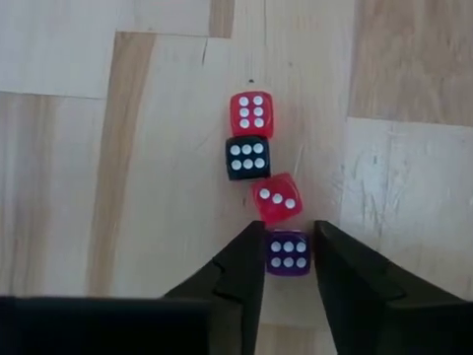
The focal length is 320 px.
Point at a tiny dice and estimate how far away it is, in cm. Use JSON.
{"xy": [246, 153], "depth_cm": 10.1}
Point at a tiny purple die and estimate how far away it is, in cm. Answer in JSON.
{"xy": [289, 260], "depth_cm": 10.3}
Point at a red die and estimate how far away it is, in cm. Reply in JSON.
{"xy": [251, 103], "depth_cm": 10.2}
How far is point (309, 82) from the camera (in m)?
0.115
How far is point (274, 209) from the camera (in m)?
0.102
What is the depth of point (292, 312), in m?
0.110
